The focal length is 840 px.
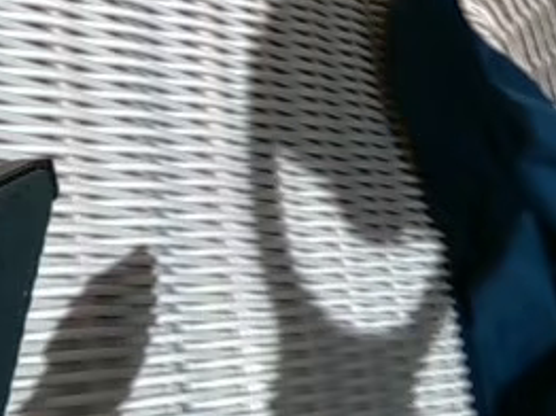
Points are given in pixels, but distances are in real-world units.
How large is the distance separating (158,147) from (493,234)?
130mm

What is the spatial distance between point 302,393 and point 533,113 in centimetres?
13.3

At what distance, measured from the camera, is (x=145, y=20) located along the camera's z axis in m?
0.253

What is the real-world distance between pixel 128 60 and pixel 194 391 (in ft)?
0.318

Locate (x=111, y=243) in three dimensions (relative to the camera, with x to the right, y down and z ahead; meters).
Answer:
(-0.045, 0.009, 0.231)

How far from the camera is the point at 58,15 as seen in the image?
0.764 feet

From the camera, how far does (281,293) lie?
26.9 centimetres

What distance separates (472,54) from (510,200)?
0.181ft

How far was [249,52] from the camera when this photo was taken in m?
0.281

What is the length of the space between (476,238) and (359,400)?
0.075 metres

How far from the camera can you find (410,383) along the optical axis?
301mm

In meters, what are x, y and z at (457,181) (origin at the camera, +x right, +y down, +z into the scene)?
(0.066, -0.010, 0.305)

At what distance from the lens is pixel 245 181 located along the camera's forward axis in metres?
0.268

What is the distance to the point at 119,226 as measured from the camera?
0.766 feet

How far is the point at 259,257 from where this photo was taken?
0.872ft

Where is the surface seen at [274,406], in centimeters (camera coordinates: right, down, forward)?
(0.0, 5.9, 25.8)

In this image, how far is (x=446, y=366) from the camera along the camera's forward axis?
317 millimetres

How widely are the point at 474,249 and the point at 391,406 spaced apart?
66mm
